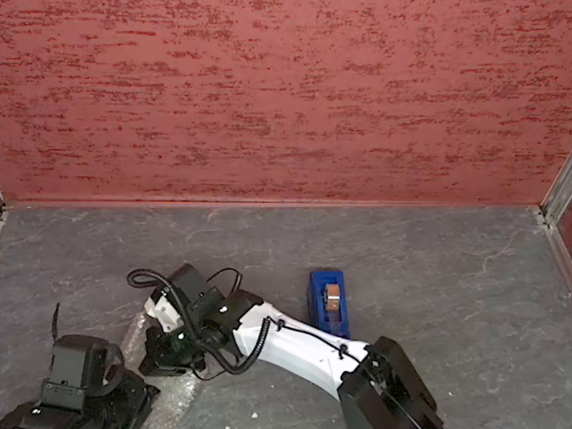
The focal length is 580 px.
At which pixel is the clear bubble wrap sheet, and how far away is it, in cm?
(174, 393), 93.6 cm
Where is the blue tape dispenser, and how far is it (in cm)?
(330, 304), 100.4 cm
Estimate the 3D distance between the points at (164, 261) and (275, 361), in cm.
46.9
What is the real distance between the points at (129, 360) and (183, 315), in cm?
19.9
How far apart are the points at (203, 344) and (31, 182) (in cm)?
66.5
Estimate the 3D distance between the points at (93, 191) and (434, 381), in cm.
78.0
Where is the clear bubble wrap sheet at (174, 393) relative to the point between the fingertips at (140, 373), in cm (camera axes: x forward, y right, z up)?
-3.2, 5.9, -2.5
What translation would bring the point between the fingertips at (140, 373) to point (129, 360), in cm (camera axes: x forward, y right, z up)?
-0.1, -1.9, 2.2
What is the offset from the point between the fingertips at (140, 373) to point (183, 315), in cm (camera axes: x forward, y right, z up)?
-14.6, 8.7, 11.0
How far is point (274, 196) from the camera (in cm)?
125.2
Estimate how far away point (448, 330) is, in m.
1.048
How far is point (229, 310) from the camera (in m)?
0.784
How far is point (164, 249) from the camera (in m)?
1.167
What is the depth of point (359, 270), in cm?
113.1
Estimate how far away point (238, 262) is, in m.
1.149
